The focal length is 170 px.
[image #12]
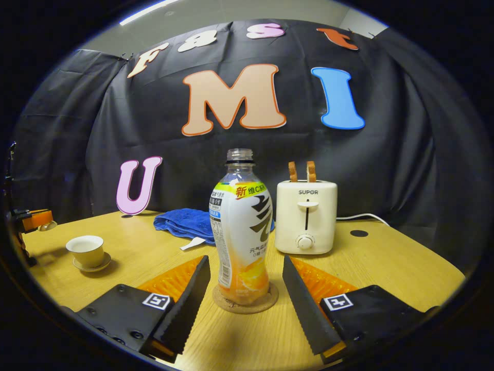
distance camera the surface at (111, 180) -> 0.72 metres.
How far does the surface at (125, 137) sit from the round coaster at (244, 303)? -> 0.96 metres.
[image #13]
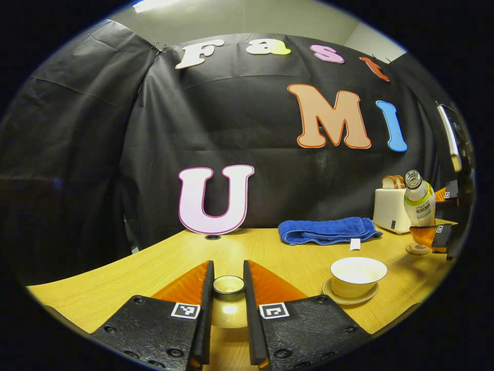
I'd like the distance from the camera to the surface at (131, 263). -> 0.27 metres.
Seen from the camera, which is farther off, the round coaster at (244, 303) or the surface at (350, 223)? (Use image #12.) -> The surface at (350, 223).
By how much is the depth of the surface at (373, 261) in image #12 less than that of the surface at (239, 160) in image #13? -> 0.41 metres.
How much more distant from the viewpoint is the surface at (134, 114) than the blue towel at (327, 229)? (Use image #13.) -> 0.10 metres.
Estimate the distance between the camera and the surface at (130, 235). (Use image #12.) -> 0.41 metres.
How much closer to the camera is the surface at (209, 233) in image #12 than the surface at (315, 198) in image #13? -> 0.20 metres.
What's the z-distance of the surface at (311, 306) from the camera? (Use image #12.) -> 0.06 metres.
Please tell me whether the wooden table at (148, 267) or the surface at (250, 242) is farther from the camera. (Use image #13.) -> The surface at (250, 242).
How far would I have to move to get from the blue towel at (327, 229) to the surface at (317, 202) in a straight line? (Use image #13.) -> 0.16 metres.
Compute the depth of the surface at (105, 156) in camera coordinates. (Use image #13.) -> 0.52 metres.
